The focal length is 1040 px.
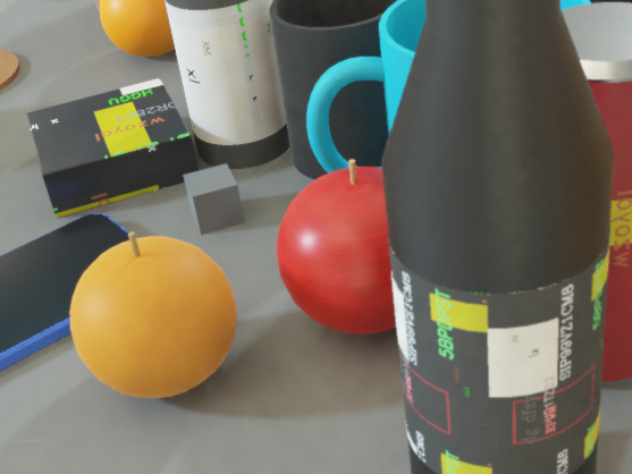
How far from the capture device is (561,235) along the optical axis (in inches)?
10.06

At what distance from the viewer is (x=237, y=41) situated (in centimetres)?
52.0

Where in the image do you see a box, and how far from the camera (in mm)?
[111, 146], 539 mm

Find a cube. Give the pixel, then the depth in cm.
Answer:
(213,199), 50.3 cm

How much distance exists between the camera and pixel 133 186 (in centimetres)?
54.5

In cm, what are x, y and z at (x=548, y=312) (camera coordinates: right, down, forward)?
(6.0, 1.9, 26.8)

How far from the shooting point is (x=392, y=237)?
281 mm

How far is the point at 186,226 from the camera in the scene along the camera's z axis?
0.519 m

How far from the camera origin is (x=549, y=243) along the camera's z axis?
0.838 ft

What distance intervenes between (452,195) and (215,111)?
1.007ft

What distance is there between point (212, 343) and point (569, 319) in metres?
0.162

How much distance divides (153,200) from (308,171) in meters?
0.082

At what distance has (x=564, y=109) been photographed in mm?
247

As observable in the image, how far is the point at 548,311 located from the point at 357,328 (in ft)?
0.499

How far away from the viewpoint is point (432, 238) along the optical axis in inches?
10.29

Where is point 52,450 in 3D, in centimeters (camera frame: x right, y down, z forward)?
(-10.2, 8.3, 39.9)
